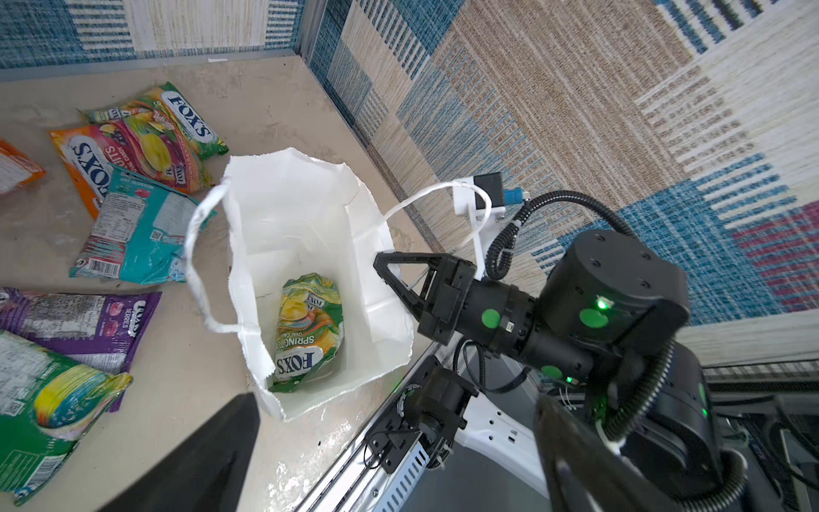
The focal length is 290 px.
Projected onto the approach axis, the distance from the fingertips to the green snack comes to 25.5 cm.
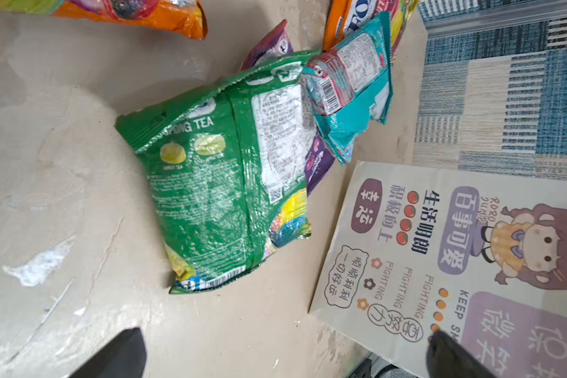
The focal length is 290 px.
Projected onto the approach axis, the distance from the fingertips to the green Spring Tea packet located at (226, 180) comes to 10.1 cm.
